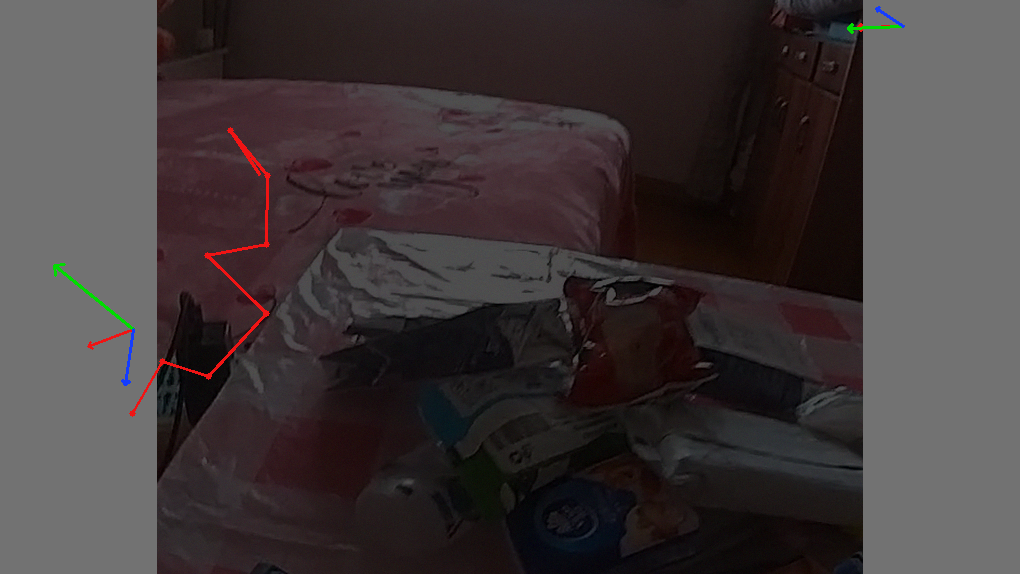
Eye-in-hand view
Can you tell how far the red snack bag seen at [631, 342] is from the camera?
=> 11.9 inches from the camera.
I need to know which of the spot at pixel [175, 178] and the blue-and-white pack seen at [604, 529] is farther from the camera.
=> My answer is the spot at pixel [175, 178].
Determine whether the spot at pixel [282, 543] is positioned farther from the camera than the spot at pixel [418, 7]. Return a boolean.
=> False
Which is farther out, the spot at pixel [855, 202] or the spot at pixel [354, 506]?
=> The spot at pixel [855, 202] lies farther out.
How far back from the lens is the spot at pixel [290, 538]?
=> Looks like 10.6 inches.
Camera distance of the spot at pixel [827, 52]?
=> I'd say 63.8 inches.
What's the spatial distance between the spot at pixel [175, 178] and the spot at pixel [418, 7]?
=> Best guess: 76.4 inches.
